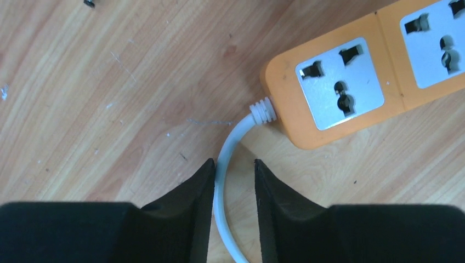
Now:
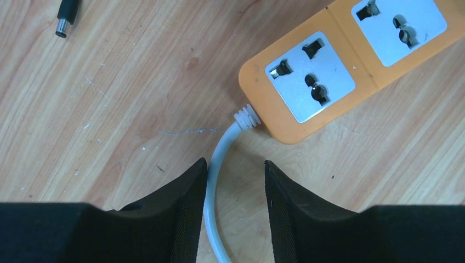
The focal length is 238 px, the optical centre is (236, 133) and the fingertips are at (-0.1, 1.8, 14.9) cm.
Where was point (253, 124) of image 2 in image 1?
[268, 119]
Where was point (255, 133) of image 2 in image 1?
[270, 129]
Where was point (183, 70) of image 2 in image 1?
[218, 58]
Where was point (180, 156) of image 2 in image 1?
[205, 146]
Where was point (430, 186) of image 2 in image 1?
[447, 200]
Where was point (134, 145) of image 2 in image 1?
[159, 130]
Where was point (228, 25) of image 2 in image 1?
[273, 13]
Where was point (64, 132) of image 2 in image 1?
[85, 109]
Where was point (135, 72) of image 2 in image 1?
[166, 53]
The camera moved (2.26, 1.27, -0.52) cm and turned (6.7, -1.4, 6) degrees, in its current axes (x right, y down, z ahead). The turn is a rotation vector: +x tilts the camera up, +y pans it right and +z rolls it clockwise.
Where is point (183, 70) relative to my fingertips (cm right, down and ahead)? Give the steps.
Same point in image 1: (218, 58)
Lens distortion: small
Without the rotation = (218, 58) rotated by (-6.7, 1.4, -6) degrees = (218, 90)
Disparity in x = 218 − 183 = 35 px
Pixels from centre = 218 − 236 = -18 px
Depth = (focal length × move right − pixels from centre × move ahead) / disparity = (238 × 2.26 − (-18) × (-0.52)) / 35 = (537.88 − 9.36) / 35 = 528.52 / 35 = 15.1 cm
Right of the camera = (x − centre x) × depth / focal length = (183 − 236) × 15.1 / 238 = -3.4 cm
Down from the camera = (y − centre y) × depth / focal length = (70 − 133) × 15.1 / 238 = -4.0 cm
Offset = (right, down, depth) − fingertips = (-3.4, -4.0, 15.1) − (-0.1, 1.8, 14.9) = (-3.3, -5.8, 0.2) cm
Is that point where the fingertips would close? no
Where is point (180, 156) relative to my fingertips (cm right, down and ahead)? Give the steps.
Same point in image 1: (205, 146)
Lens distortion: small
Without the rotation = (205, 146) rotated by (-6.7, 1.4, -6) degrees = (214, 177)
Disparity in x = 214 − 180 = 34 px
Pixels from centre = 214 − 236 = -22 px
Depth = (focal length × move right − pixels from centre × move ahead) / disparity = (238 × 2.26 − (-22) × (-0.52)) / 34 = (537.88 − 11.44) / 34 = 526.44 / 34 = 15.5 cm
Right of the camera = (x − centre x) × depth / focal length = (180 − 236) × 15.5 / 238 = -3.6 cm
Down from the camera = (y − centre y) × depth / focal length = (156 − 133) × 15.5 / 238 = 1.5 cm
Offset = (right, down, depth) − fingertips = (-3.6, 1.5, 15.5) − (-0.1, 1.8, 14.9) = (-3.5, -0.3, 0.6) cm
Is that point where the fingertips would close? maybe
